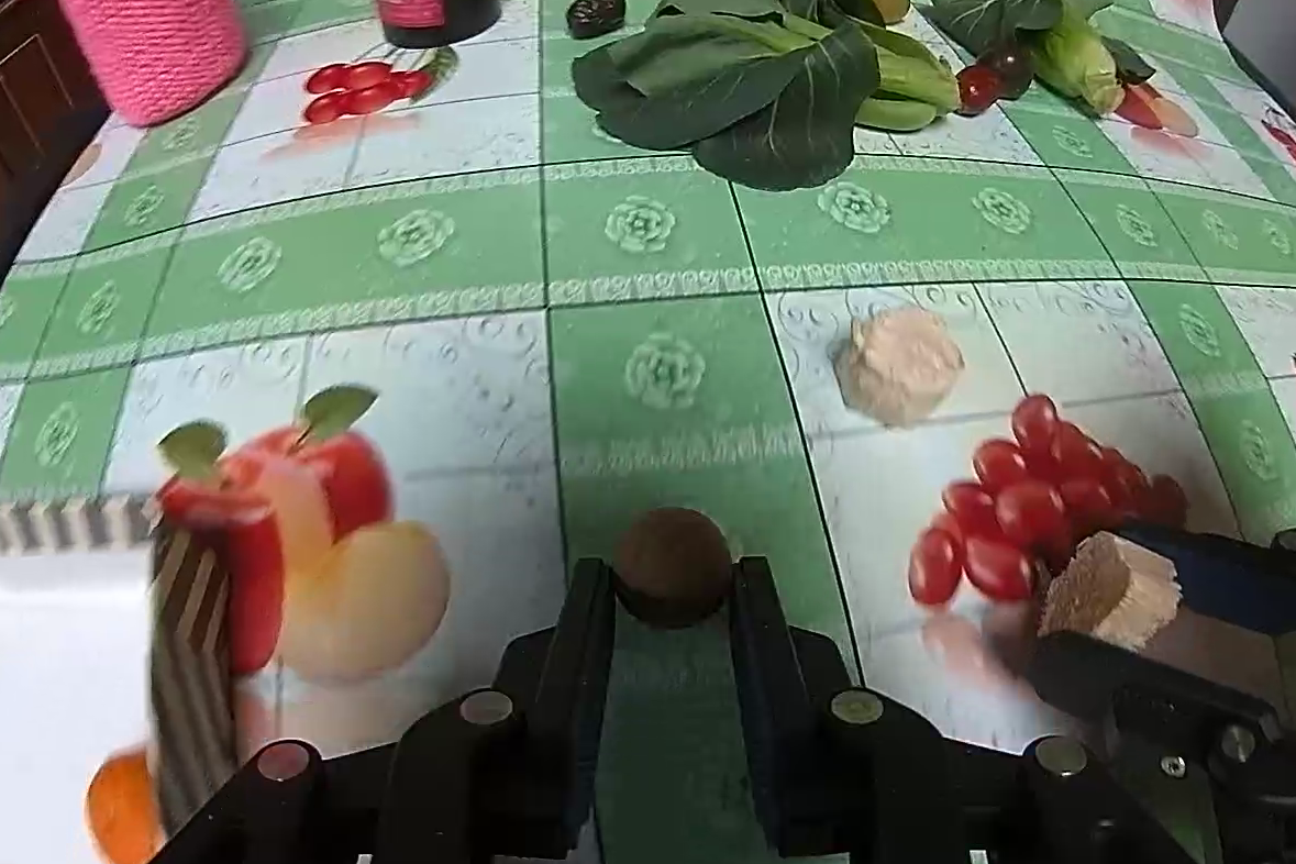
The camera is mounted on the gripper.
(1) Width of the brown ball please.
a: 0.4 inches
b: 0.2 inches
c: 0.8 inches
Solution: c
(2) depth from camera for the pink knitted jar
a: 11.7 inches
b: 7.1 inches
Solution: b
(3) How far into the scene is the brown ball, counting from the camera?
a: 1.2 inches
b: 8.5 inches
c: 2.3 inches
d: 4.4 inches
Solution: d
